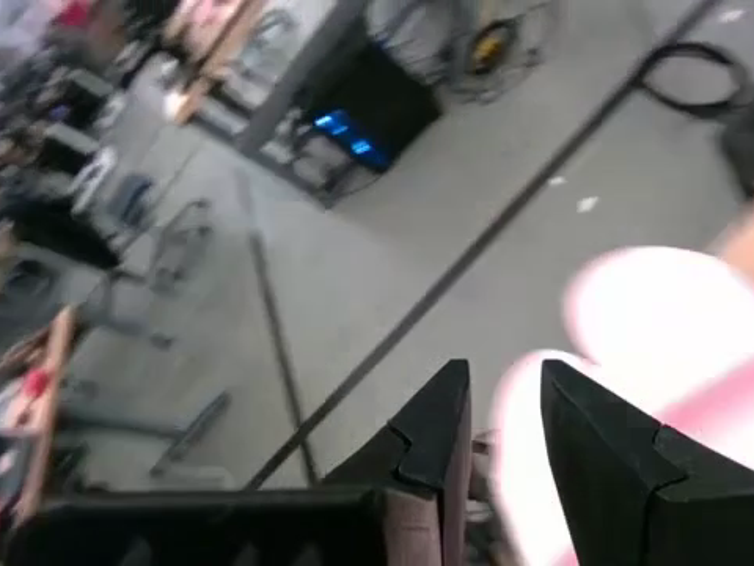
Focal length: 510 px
| forward fingertip travel left to the pink slide | 13.7 cm |
| lateral correction for the pink slide | right |
